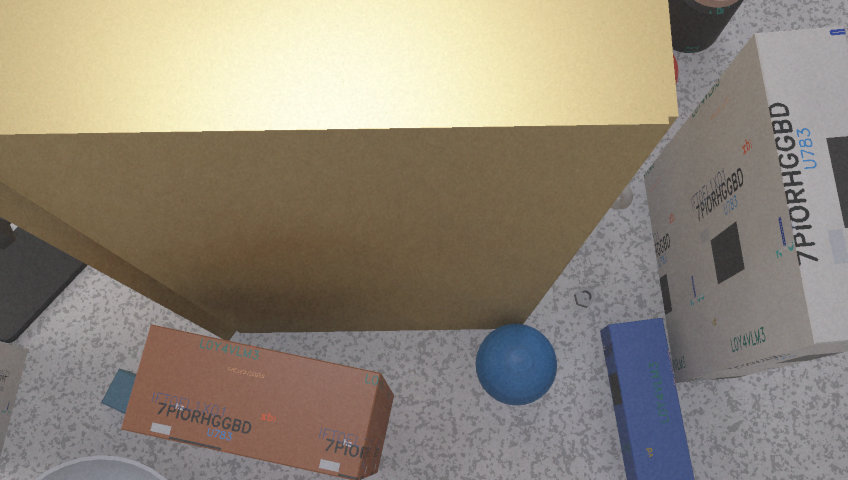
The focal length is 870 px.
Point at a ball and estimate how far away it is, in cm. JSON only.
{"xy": [516, 364], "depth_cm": 68.3}
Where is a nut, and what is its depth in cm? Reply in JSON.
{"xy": [588, 292], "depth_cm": 75.9}
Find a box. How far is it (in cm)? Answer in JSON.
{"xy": [758, 212], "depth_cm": 53.8}
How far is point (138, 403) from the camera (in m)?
0.528
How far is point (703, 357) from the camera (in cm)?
66.5
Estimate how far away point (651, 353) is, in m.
0.713
